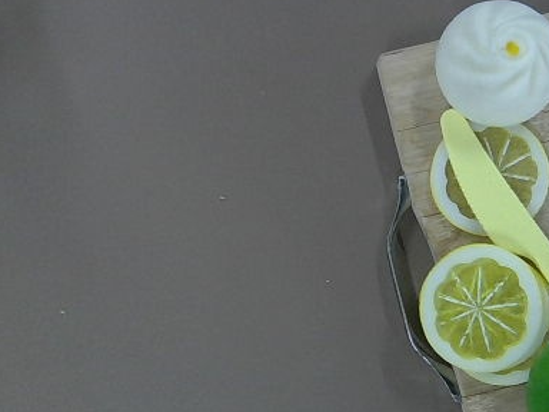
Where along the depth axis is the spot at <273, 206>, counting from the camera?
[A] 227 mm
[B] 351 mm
B
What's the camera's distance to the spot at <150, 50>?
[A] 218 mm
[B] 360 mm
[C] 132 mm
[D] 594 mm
B
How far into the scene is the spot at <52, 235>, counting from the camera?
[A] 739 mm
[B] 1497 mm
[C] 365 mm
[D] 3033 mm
C
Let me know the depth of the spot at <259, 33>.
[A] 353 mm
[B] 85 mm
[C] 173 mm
A
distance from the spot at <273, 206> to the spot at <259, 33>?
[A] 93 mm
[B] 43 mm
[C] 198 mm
A
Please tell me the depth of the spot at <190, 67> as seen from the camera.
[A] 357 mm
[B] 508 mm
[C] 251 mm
A
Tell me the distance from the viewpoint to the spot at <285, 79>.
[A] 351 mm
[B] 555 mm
A
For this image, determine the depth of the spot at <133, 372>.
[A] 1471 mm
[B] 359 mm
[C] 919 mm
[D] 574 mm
B
